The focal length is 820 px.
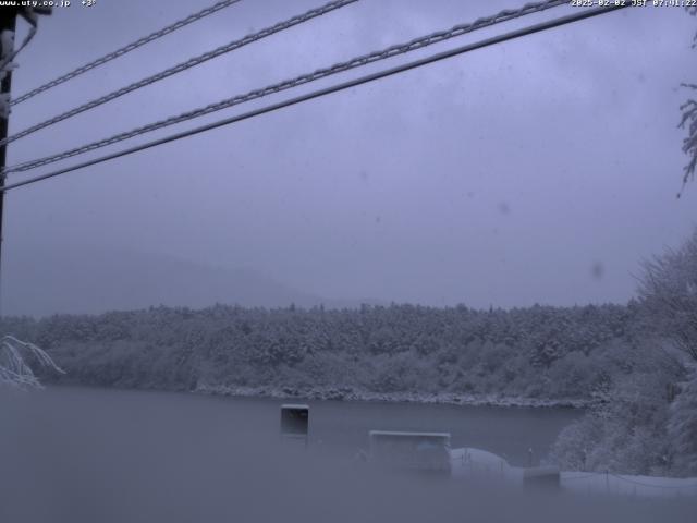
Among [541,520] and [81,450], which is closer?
[541,520]

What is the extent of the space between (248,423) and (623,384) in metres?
17.5

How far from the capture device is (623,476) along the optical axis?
956cm

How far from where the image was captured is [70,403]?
9.82m

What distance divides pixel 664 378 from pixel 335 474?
55.4 feet

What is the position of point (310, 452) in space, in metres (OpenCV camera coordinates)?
(-0.36, 1.83, 7.87)

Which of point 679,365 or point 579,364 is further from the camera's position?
point 579,364

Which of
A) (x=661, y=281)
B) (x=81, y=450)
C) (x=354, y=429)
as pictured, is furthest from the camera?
(x=354, y=429)

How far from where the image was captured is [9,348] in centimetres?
1217

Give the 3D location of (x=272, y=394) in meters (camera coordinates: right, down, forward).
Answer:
(-2.67, 4.71, 29.03)

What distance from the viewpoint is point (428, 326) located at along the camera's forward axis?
43531 mm

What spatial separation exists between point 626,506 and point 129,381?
13.3 metres

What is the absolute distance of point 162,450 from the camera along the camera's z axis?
8.20 metres

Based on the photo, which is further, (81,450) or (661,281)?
(661,281)

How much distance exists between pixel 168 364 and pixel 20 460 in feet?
45.4

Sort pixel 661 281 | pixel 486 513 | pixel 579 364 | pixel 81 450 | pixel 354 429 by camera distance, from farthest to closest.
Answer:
pixel 579 364 > pixel 354 429 > pixel 661 281 > pixel 81 450 > pixel 486 513

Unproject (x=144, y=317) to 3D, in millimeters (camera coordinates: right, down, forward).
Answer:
(-6359, 1747, 25609)

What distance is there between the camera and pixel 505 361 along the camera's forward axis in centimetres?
4069

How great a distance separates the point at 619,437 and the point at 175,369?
12.1 meters

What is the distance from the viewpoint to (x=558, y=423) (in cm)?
3369

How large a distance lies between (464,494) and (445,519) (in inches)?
12.3

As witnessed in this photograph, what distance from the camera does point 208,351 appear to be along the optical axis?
2688 centimetres

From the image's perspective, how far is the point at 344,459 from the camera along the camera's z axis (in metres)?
7.53
